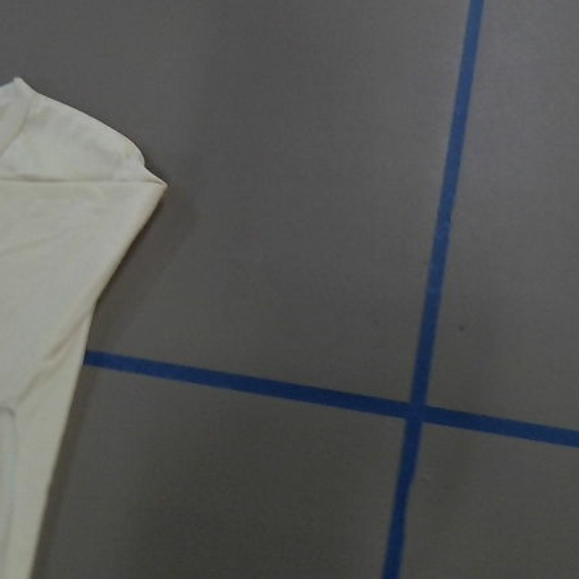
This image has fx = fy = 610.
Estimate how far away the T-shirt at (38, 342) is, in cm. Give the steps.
Actual span ≈ 29.9 cm
Edge pixels: (38, 93), (38, 537)
Apparent span = 537 − 93 = 444 px
Depth = focal length × actual span / apparent span = 610 × 29.9 / 444 = 41.1 cm
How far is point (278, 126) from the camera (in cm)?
43.1
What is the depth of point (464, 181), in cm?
41.5
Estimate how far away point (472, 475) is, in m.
0.367
